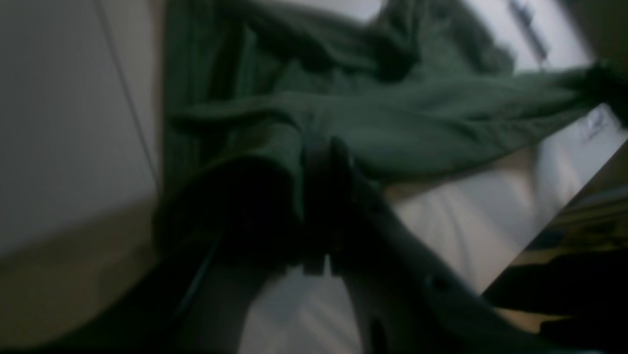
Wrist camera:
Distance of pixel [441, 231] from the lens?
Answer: Around 30.0 centimetres.
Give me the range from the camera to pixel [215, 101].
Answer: Around 22.2 centimetres.
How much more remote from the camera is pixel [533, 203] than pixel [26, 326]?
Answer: Around 27.8 centimetres.
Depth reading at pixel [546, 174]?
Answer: Around 46.7 centimetres.
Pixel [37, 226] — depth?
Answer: Around 15.2 centimetres.
